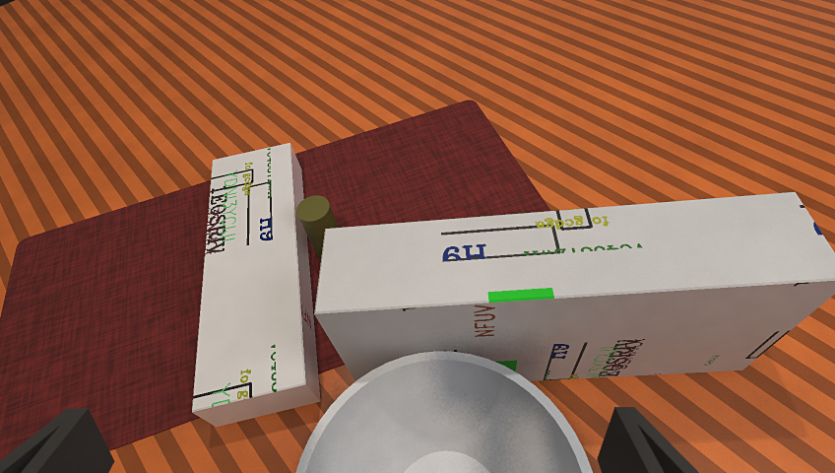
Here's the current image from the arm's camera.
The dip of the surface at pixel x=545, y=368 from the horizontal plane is 90°.
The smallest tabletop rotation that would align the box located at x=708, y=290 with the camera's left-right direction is 1°.
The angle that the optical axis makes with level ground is 53°.
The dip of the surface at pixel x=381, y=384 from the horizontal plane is 72°.
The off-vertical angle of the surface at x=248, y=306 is 90°.
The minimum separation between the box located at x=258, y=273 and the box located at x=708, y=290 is 1.0 inches.
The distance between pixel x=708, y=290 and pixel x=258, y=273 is 10.0 inches.
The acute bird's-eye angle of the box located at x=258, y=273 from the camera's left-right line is 78°.
